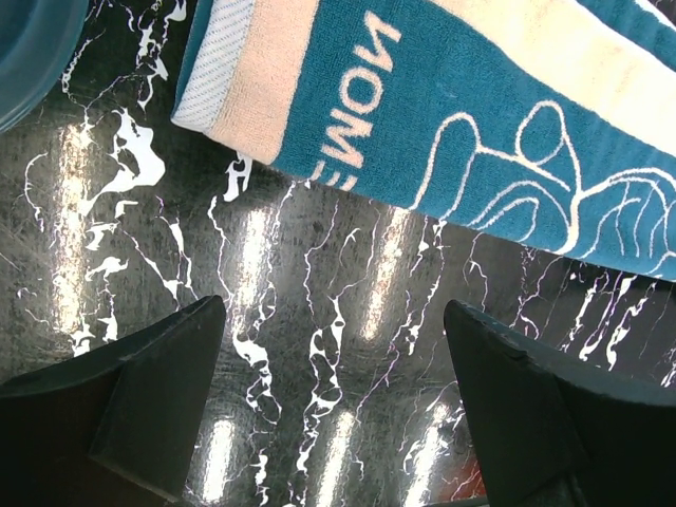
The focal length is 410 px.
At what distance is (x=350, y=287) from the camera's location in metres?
0.289

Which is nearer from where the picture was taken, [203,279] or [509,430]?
[509,430]

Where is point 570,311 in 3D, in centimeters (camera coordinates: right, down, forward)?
(21.9, 5.1, 38.7)

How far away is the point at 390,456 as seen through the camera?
1.197 ft

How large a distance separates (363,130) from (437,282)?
0.450 ft

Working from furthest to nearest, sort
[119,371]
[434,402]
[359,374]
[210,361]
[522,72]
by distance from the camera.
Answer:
[434,402]
[359,374]
[522,72]
[210,361]
[119,371]

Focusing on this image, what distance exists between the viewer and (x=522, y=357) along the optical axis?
9.2 centimetres

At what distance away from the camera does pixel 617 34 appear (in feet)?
0.941

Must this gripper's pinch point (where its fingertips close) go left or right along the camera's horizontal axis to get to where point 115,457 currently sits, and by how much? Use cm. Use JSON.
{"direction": "left", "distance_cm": 4.1}

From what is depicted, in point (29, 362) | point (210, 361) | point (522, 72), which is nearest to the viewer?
point (210, 361)

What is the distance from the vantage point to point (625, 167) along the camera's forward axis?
333 mm

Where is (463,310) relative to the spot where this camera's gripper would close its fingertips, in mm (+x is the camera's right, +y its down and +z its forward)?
(42, -2, -15)

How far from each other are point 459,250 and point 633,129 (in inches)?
6.74

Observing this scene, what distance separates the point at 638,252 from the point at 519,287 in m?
0.116

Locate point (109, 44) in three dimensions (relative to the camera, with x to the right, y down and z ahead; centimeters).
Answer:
(-10.9, -10.1, 19.3)

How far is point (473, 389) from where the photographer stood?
0.121 m

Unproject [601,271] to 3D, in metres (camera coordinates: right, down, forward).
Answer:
(0.247, 0.014, 0.384)

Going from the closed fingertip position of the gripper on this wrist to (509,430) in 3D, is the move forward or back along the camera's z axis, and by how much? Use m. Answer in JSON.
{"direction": "back", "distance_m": 0.054}

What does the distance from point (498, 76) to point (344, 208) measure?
0.128 m

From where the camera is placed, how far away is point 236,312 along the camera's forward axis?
0.264 m

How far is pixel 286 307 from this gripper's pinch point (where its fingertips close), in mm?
132

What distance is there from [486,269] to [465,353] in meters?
0.217

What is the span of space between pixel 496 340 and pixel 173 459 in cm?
8.8

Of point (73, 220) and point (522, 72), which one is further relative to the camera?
point (522, 72)

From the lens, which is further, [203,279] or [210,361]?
[203,279]

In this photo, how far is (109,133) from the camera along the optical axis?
20.5 centimetres

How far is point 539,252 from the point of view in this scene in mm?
345
